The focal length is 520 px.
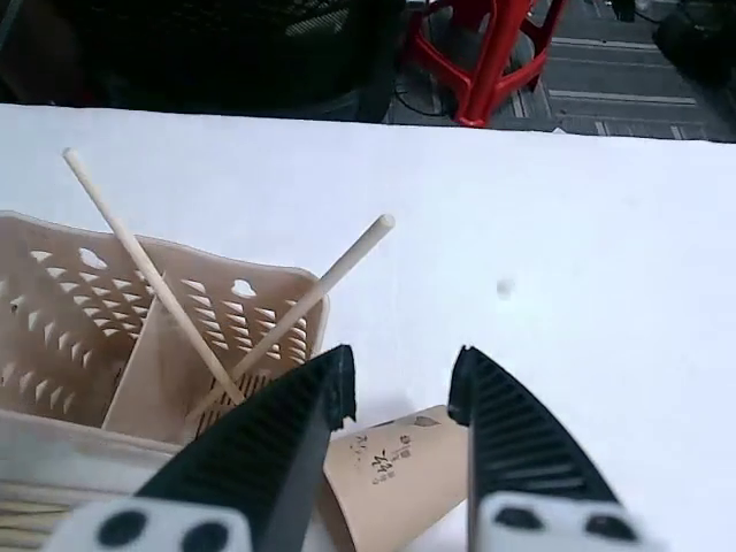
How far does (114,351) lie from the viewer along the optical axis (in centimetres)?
31.9

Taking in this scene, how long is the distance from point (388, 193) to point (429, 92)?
3.341 feet

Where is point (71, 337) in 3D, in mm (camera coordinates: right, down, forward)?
(-168, 33, 285)

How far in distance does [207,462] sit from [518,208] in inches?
15.07

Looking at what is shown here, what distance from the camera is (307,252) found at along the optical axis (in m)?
0.39

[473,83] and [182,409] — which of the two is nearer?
[182,409]

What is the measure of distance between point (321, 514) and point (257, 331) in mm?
128

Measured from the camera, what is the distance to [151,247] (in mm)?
216

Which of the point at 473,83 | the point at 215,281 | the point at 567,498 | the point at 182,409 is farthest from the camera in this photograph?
the point at 473,83

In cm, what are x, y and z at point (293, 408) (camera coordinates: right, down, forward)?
(-1.8, 2.7, 10.8)

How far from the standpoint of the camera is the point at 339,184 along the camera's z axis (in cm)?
42.1

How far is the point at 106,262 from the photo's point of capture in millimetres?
234

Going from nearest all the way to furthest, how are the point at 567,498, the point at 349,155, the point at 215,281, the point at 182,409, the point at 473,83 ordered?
1. the point at 567,498
2. the point at 215,281
3. the point at 182,409
4. the point at 349,155
5. the point at 473,83

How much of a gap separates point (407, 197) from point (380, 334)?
0.12 m

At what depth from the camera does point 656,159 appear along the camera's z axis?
0.47 m

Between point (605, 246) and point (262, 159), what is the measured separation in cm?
28.9

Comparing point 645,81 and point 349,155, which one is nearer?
point 349,155

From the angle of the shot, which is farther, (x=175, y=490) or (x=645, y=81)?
(x=645, y=81)

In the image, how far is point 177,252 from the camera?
217mm

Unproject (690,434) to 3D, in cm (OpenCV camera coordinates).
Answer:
(21.9, 11.1, 36.5)

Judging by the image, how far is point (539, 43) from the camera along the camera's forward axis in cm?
128.7

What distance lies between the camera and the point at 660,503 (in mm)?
342

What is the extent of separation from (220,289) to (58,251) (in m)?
0.07
